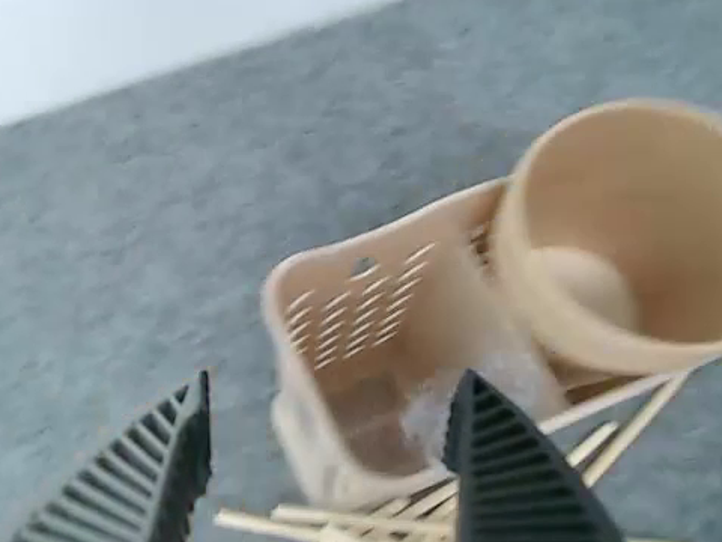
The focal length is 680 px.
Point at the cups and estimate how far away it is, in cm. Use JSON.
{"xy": [627, 228], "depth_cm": 24.3}
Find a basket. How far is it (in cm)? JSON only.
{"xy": [379, 359], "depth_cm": 34.6}
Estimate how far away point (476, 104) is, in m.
0.426
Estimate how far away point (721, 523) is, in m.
0.321
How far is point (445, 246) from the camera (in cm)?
23.9
